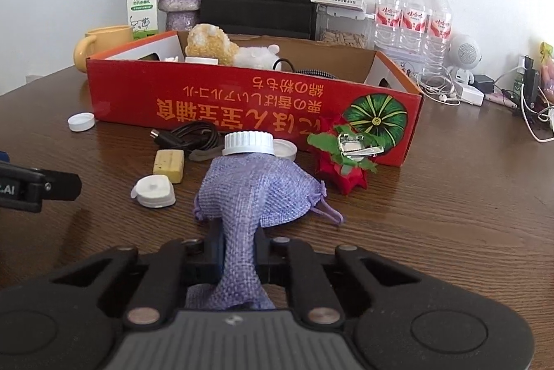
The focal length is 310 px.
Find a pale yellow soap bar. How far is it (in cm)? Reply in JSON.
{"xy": [169, 163], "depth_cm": 22.5}
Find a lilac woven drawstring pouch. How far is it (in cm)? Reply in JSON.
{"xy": [251, 191], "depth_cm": 12.2}
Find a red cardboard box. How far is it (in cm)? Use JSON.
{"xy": [148, 92], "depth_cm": 28.1}
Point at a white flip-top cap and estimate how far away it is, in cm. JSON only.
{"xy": [152, 191], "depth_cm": 20.0}
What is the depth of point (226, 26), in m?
0.644
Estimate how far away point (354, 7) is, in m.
0.476
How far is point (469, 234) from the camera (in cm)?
17.3
